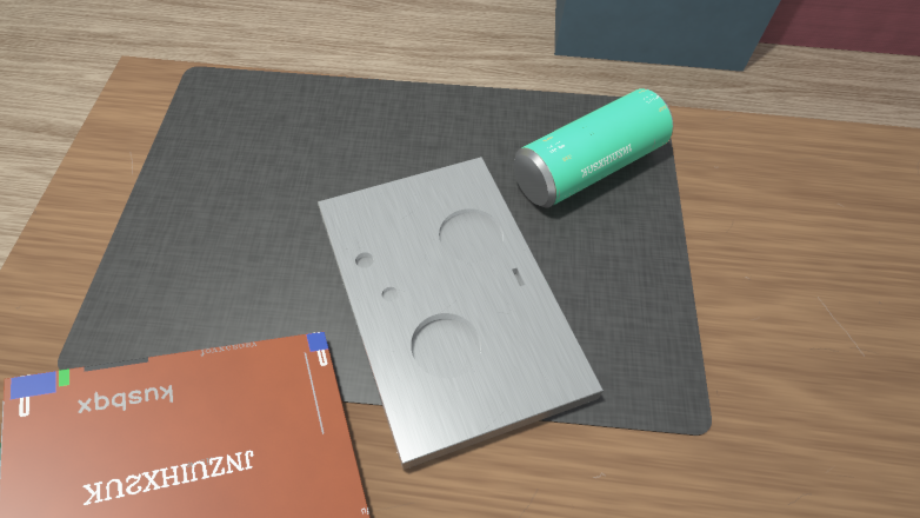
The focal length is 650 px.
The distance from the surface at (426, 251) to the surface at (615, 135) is 18 centimeters.
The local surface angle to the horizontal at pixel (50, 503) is 16°.
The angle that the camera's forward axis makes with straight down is 32°.
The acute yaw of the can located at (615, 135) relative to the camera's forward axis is 52°.
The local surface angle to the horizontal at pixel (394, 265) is 0°.
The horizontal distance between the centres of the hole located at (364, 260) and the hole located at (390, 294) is 4 centimeters.
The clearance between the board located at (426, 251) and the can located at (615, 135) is 2 centimeters.
